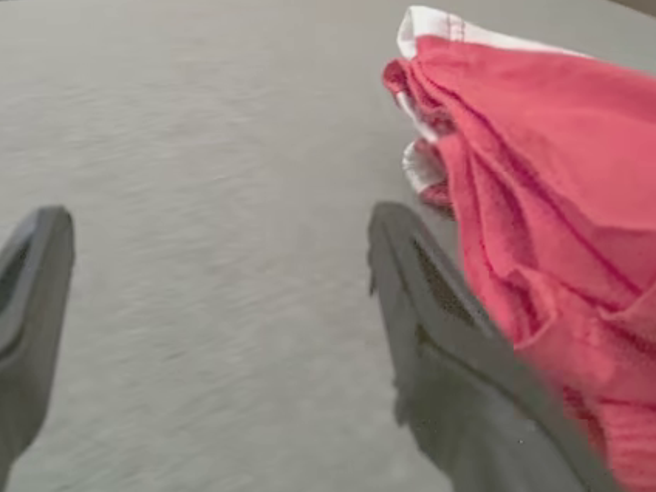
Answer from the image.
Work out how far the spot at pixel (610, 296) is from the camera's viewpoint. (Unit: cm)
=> 19.1 centimeters
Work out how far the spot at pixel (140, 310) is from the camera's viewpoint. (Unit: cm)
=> 18.8 centimeters
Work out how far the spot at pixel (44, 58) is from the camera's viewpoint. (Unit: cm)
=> 28.8 centimeters
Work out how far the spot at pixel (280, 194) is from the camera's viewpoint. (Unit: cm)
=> 24.2 centimeters
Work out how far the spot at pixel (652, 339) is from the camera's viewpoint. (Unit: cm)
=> 17.8 centimeters
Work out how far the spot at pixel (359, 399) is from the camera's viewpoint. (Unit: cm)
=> 18.6 centimeters
